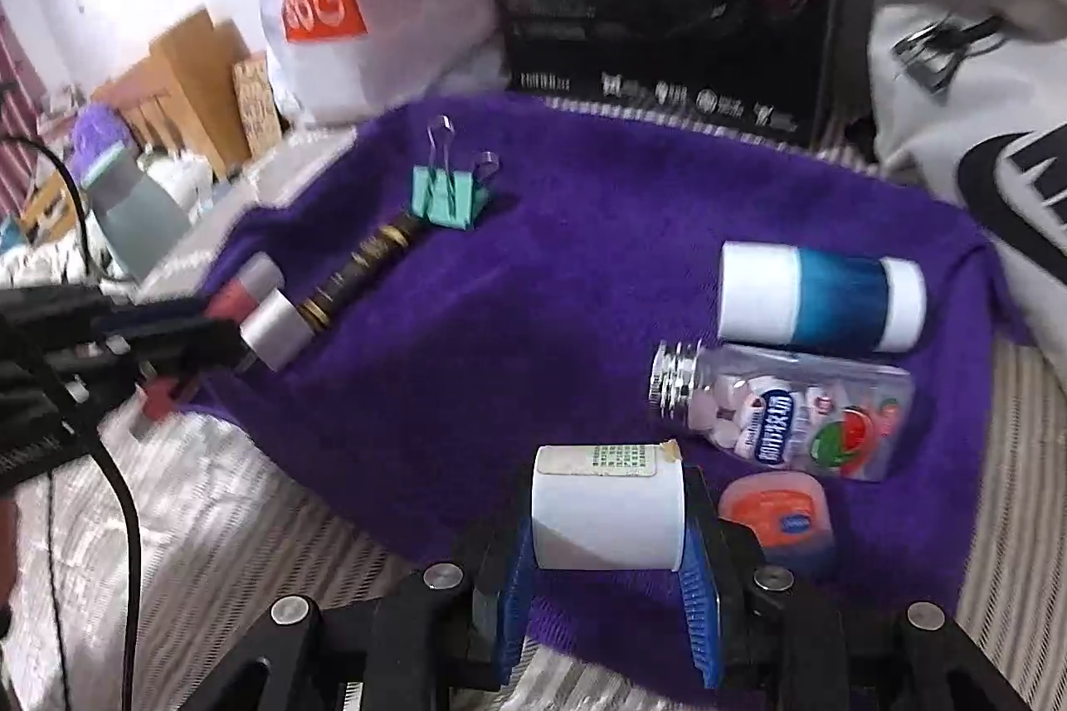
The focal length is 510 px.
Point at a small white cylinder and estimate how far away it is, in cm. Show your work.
Pixel: (609, 506)
Endpoints: (532, 506), (684, 506)
Apparent size = 684 - 532 = 152 px
Real size ≈ 3.1 cm
Distance from the camera = focal length × real size / apparent size = 510 × 3.1 / 152 = 10.4 cm
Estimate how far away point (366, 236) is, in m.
0.256
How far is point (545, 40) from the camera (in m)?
0.286
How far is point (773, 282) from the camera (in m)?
0.166
